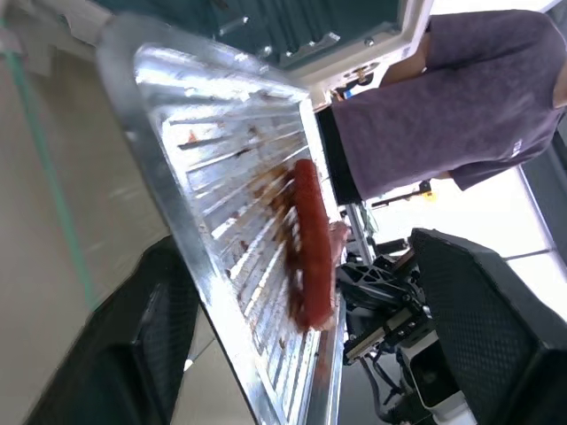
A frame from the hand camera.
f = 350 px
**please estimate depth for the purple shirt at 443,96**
I'd estimate 88 centimetres.

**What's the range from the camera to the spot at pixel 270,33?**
The spot at pixel 270,33 sits about 36 centimetres away.

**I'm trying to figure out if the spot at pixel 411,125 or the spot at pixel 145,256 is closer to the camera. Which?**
The spot at pixel 145,256 sits closer.

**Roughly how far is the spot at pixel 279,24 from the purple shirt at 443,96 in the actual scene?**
~68 centimetres

